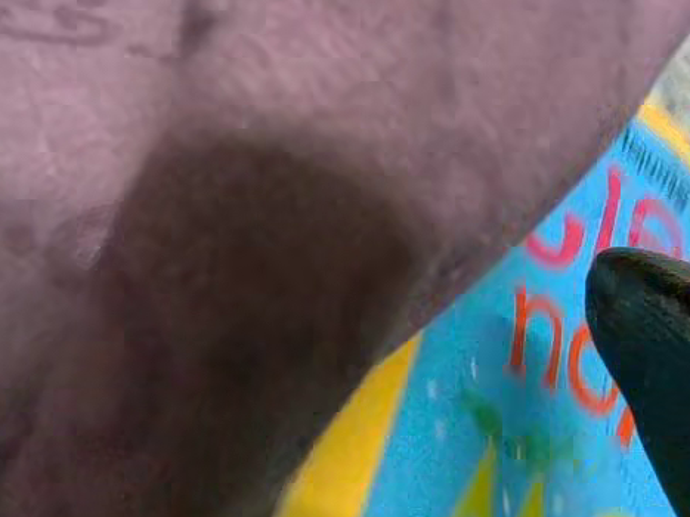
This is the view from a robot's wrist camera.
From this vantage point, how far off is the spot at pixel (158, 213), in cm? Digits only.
8.2

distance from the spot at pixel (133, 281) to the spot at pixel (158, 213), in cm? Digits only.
1.5

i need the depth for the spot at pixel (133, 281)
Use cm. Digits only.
6.9

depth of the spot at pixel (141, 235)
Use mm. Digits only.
80

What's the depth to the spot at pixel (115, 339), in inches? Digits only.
2.5

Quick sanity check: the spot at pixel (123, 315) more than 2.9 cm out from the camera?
Yep.

